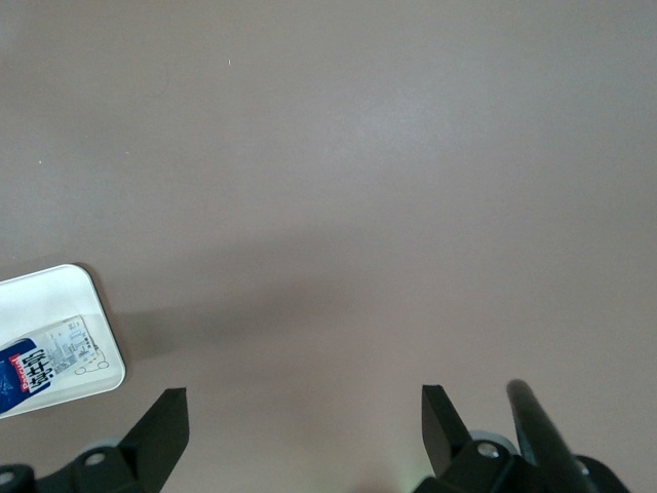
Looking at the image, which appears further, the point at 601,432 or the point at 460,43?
the point at 601,432

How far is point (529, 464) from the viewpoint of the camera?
0.103 meters

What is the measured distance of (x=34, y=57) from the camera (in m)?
0.570

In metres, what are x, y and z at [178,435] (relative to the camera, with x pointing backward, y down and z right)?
(-0.139, 0.066, -0.054)

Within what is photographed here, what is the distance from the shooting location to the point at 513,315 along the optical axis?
63.5 cm

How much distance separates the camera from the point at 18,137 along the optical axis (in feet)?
1.934

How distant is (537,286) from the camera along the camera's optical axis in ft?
2.053

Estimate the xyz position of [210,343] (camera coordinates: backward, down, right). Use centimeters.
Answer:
(-64.6, 15.5, -19.5)

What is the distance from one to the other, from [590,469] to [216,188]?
57.8cm

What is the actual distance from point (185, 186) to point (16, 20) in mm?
324

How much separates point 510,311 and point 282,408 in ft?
1.334

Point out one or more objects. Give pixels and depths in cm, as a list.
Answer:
- tray [51,293]: 62.7 cm

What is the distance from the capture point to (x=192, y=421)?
67.2cm

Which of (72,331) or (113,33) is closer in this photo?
(113,33)

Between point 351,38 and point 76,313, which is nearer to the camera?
point 351,38

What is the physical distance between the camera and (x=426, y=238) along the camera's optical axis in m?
0.614

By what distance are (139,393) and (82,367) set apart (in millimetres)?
100

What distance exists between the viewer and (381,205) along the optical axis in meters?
0.605
